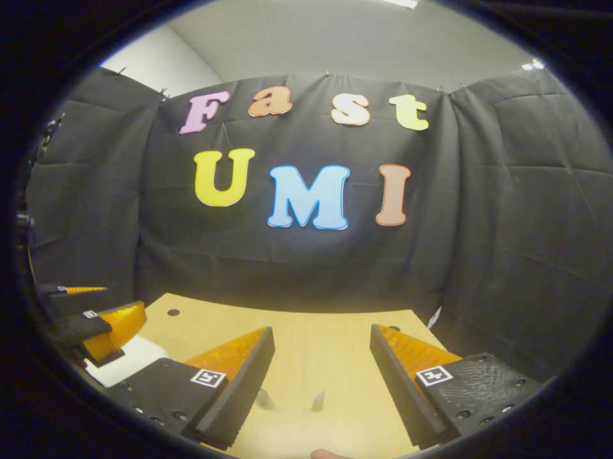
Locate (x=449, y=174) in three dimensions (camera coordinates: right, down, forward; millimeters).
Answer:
(514, -231, 587)

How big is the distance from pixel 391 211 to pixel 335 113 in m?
0.44

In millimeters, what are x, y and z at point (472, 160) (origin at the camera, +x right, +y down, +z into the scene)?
(588, -292, 515)

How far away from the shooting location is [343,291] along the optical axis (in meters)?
0.69

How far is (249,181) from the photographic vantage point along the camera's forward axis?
25.83 inches

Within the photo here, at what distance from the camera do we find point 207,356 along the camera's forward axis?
3.53 inches

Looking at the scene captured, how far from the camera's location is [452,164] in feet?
1.88

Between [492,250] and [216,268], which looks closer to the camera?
[492,250]

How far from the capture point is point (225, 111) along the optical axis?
63.0cm

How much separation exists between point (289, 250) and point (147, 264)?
0.64 meters

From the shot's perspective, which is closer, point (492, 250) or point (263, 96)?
point (492, 250)

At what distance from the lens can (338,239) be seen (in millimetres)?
665

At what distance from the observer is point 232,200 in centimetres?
66.6

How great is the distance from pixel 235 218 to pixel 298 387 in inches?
23.50

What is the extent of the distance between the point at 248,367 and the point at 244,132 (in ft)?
2.48

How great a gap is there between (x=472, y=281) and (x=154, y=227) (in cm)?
123.3

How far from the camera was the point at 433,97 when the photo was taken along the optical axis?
1.825 ft

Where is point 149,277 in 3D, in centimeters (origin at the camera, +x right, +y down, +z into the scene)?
(-69.6, 22.9, 67.8)

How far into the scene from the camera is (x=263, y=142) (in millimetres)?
640

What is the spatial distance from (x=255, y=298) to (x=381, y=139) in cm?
79.2
